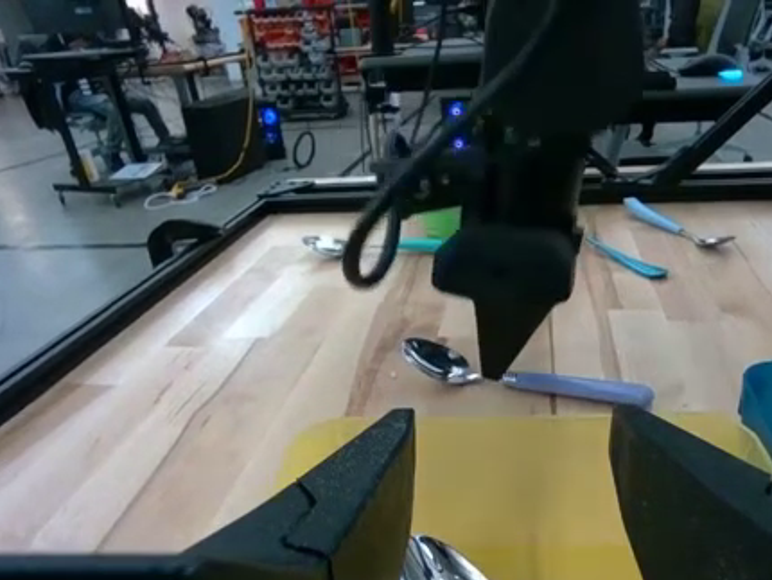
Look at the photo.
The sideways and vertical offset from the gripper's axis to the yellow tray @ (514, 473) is 1.4 centimeters to the right and 10.1 centimeters down.
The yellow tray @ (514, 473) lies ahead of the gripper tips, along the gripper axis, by 13.7 centimeters.
